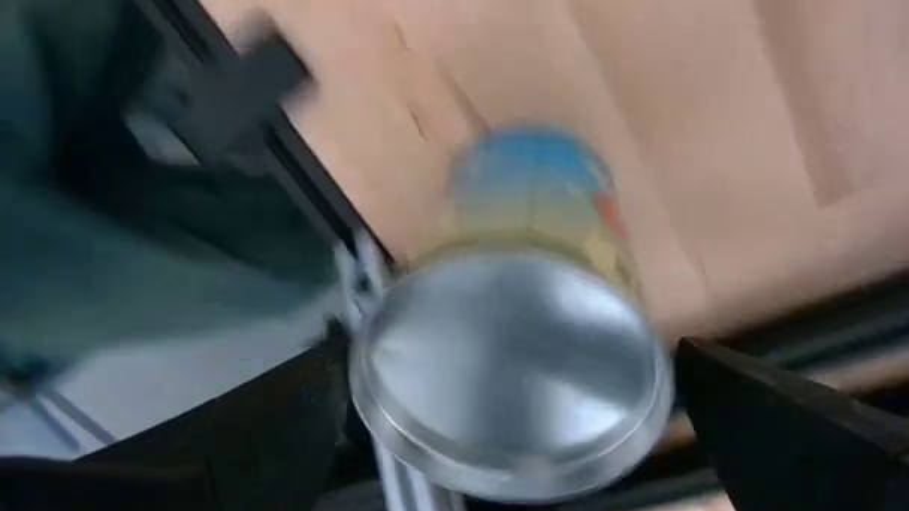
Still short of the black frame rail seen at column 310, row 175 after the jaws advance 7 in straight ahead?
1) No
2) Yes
1
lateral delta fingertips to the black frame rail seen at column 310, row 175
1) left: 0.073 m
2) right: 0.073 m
1
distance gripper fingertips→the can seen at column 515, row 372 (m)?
0.018 m
